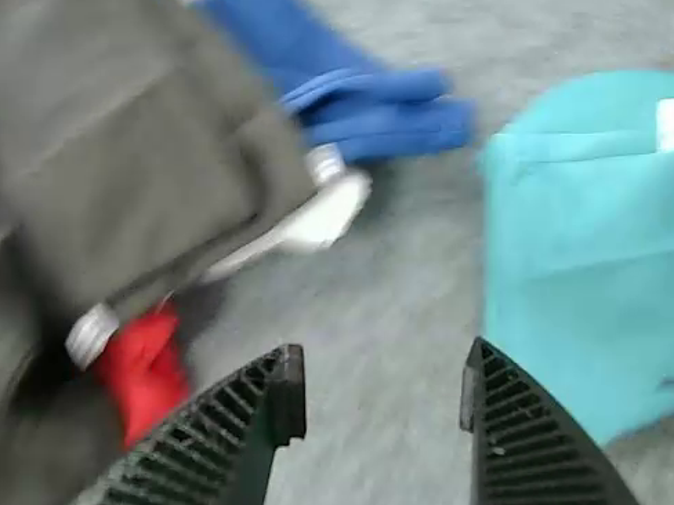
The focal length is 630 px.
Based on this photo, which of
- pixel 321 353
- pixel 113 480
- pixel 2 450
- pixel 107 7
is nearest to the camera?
pixel 113 480

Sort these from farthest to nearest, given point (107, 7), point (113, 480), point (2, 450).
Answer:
point (107, 7)
point (2, 450)
point (113, 480)

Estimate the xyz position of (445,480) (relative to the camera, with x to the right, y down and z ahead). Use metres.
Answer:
(0.044, 0.093, 0.256)

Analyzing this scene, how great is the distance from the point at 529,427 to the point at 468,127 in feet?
0.55

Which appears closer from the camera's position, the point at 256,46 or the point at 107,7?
the point at 107,7

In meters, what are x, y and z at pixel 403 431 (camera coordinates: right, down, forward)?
(0.028, 0.074, 0.261)

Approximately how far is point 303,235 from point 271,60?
0.285 ft

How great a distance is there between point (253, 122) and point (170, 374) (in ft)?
0.35

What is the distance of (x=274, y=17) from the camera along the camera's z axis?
0.28m

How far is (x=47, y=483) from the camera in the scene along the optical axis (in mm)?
228

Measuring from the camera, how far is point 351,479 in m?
0.26

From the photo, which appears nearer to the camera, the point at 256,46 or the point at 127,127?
the point at 127,127

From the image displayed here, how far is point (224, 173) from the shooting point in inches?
8.88

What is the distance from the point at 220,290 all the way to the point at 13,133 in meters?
0.10

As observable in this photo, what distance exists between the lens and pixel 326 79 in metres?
0.24

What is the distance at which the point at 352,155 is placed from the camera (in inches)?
9.55

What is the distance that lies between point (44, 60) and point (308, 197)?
11.4 cm

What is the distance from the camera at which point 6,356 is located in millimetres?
193

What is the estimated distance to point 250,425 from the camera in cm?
10.3

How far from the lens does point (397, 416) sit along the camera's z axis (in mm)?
262

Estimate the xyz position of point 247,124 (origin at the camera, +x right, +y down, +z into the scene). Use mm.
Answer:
(-33, -48, 234)

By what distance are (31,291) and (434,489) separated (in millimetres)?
172

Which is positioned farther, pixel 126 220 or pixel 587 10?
pixel 587 10
